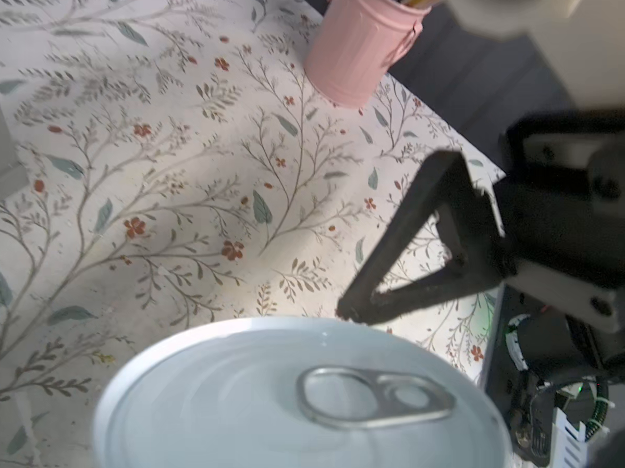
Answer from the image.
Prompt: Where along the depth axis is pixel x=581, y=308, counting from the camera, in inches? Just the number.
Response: 5.5

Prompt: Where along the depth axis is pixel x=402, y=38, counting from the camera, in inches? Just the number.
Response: 15.1

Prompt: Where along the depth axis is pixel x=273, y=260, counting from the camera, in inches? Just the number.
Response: 11.7

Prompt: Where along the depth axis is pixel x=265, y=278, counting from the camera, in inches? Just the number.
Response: 11.2

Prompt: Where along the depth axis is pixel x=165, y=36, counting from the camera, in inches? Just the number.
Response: 14.3

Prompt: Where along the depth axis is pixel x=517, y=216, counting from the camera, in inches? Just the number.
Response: 6.2

